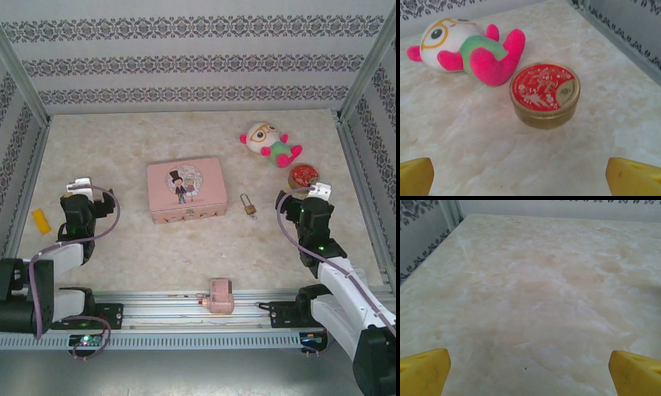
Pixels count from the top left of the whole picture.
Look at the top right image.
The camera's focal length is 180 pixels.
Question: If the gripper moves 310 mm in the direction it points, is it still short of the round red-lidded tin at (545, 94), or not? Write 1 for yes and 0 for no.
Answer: 0

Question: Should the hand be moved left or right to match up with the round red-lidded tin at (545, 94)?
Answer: I'm going with right.

